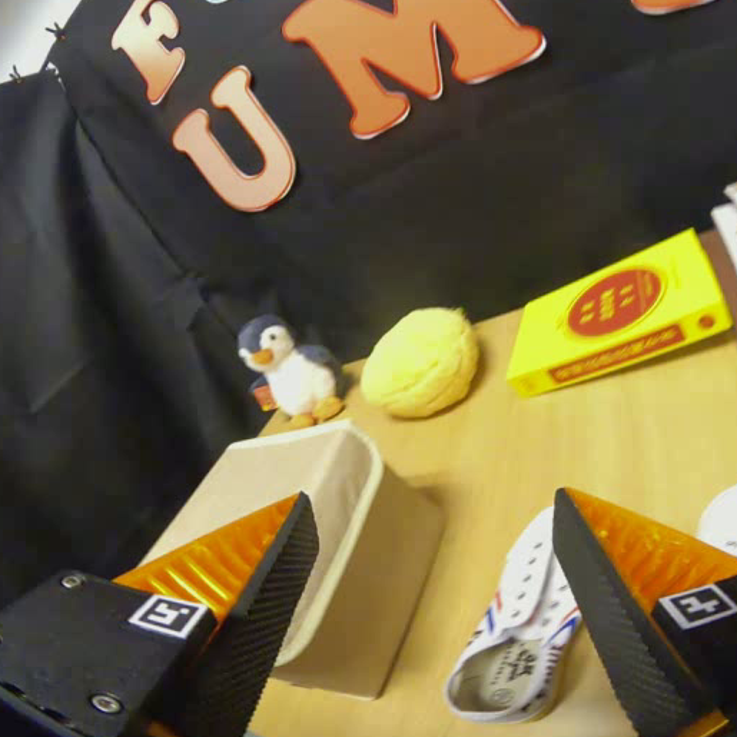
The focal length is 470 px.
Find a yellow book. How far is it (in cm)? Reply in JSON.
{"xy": [647, 305], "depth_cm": 51.1}
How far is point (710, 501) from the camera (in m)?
0.311
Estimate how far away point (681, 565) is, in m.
0.087
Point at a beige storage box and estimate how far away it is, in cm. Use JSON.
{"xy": [374, 515], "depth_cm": 31.6}
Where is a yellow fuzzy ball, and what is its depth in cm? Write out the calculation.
Location: (424, 358)
Opposite edges: (365, 362), (477, 362)
Size in the image = 477 - 365 = 112 px
Actual size ≈ 15.2 cm
Depth = focal length × actual size / size in the image = 470 × 15.2 / 112 = 63.8 cm
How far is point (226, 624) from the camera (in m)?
0.069
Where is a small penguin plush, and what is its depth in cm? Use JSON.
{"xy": [296, 369], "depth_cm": 74.2}
